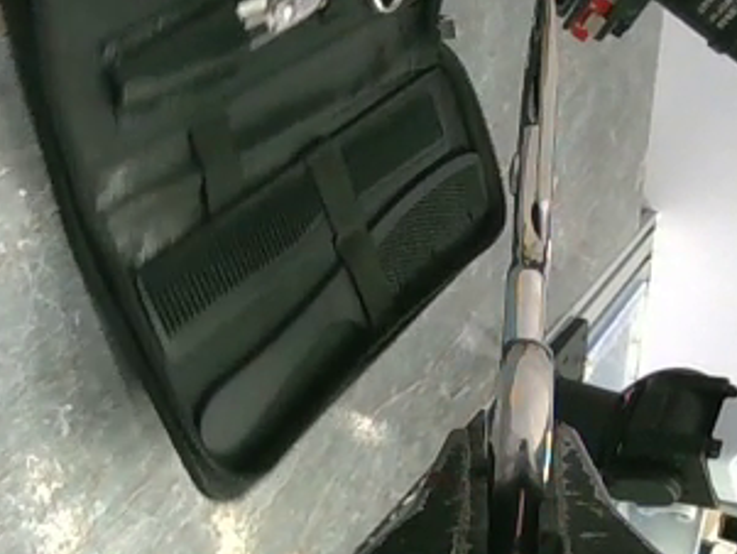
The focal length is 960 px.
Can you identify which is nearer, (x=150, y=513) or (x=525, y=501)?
(x=525, y=501)

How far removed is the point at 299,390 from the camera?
0.366 m

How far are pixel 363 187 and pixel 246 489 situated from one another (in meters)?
0.126

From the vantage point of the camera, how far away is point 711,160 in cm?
85.4

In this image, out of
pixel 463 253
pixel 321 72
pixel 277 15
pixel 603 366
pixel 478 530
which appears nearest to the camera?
pixel 478 530

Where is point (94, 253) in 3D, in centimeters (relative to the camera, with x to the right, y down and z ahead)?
(-7.9, -0.7, 29.9)

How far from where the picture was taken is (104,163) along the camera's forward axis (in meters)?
0.293

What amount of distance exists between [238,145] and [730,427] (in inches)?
15.87

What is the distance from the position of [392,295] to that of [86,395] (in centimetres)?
13.6

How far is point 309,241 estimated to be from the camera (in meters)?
0.364

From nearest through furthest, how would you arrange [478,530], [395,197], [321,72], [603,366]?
1. [478,530]
2. [321,72]
3. [395,197]
4. [603,366]

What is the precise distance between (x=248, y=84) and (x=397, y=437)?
247 millimetres

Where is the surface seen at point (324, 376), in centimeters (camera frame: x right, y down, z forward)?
(-1.6, 3.8, 37.6)

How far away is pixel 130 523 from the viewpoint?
349 mm

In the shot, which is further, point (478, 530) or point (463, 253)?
point (463, 253)

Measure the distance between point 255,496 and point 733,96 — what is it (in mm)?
597

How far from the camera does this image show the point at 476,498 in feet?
0.346

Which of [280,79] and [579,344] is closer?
[280,79]

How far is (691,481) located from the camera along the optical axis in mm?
602

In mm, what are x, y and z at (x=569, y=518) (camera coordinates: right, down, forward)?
(21, 25, 97)

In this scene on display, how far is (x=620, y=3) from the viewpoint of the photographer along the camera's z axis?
1.198 ft

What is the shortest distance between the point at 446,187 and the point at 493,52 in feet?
0.364

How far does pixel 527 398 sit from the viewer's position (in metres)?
0.128
